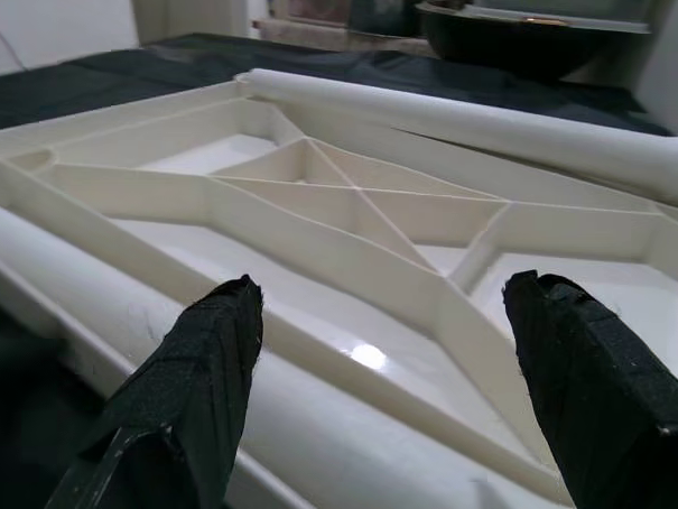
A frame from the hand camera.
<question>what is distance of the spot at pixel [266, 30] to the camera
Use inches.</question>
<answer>Looks like 47.3 inches.</answer>
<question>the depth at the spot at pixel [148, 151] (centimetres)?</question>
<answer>Depth: 38.7 centimetres.</answer>
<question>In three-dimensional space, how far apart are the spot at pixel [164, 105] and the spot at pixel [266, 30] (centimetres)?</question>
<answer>Approximately 89.1 centimetres.</answer>
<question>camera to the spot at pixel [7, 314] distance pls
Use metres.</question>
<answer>The spot at pixel [7, 314] sits about 0.223 metres away.</answer>
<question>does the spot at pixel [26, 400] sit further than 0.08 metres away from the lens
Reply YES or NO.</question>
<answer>YES</answer>
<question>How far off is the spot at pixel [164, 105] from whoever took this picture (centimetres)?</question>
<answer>43.4 centimetres from the camera.</answer>
